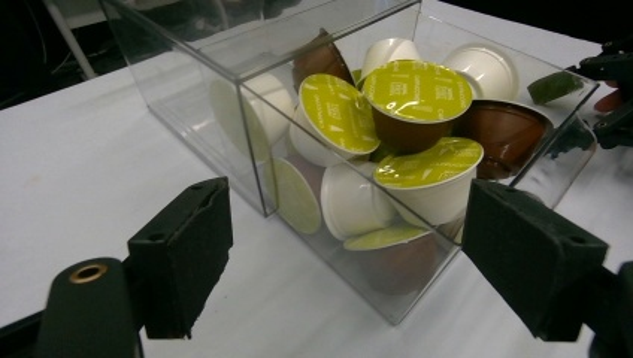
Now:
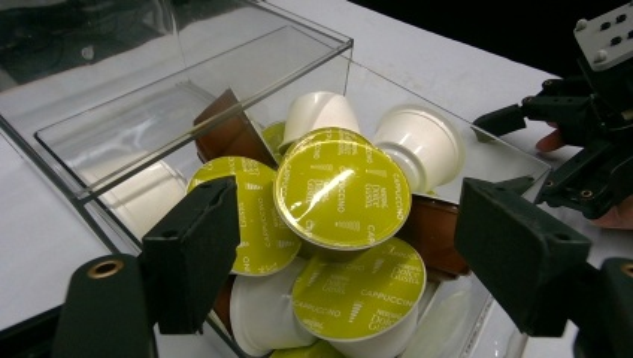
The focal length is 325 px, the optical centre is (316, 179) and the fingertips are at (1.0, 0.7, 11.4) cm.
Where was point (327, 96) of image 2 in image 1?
[399, 40]
